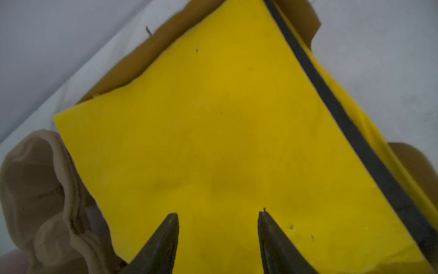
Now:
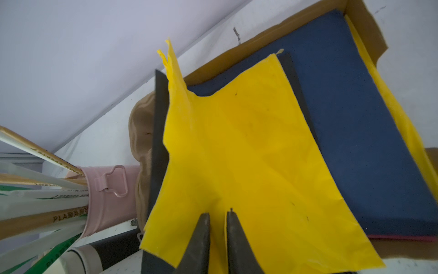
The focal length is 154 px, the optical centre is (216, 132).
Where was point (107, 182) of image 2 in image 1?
out of view
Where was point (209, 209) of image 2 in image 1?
moved
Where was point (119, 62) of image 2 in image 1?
out of view
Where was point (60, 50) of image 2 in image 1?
out of view
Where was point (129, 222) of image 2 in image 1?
out of view
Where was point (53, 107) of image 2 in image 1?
out of view
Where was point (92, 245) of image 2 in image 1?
out of view
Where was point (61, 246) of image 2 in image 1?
out of view
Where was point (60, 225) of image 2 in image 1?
out of view
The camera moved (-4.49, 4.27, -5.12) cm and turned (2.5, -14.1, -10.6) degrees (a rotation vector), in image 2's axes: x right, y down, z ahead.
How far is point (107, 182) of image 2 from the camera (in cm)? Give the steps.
In image 1: out of view, so can't triangulate
Depth ~ 21.1 cm
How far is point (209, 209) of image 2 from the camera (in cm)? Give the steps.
In image 1: it moved, so can't triangulate
Depth ~ 9.5 cm
